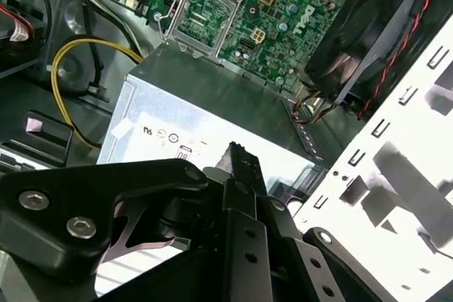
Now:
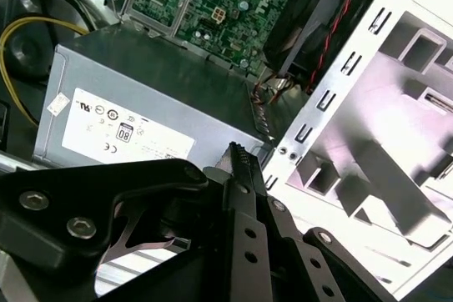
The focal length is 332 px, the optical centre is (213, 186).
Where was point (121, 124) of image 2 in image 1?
[180, 147]
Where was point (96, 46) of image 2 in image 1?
[156, 72]
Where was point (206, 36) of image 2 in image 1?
[245, 55]
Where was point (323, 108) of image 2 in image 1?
[377, 135]
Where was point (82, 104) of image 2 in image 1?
[145, 128]
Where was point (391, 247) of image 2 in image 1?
[414, 256]
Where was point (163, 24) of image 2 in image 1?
[205, 44]
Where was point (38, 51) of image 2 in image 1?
[79, 67]
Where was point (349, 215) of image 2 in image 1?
[375, 226]
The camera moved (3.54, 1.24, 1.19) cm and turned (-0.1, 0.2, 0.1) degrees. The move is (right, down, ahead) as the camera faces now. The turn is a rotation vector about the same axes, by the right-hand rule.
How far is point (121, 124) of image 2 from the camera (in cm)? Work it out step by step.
In image 1: (180, 147)
Lens distortion: small
With the camera's turn undone = (180, 147) rotated by (0.1, -0.2, -0.1) degrees = (179, 146)
Disparity in x = 179 - 121 = 58 px
Pixels from centre = 179 - 213 = -34 px
Depth = (focal length * move right - pixels from centre * move ahead) / disparity = (332 * 3.54 - (-34) * 1.19) / 58 = (1175.28 - (-40.46)) / 58 = 1215.74 / 58 = 21.0 cm
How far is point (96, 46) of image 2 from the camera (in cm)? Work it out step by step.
In image 1: (156, 72)
Lens distortion: small
With the camera's turn undone = (156, 72) rotated by (0.1, -0.2, -0.1) degrees = (155, 71)
Disparity in x = 155 - 96 = 59 px
Pixels from centre = 155 - 213 = -58 px
Depth = (focal length * move right - pixels from centre * move ahead) / disparity = (332 * 3.54 - (-58) * 1.19) / 59 = (1175.28 - (-69.02)) / 59 = 1244.3 / 59 = 21.1 cm
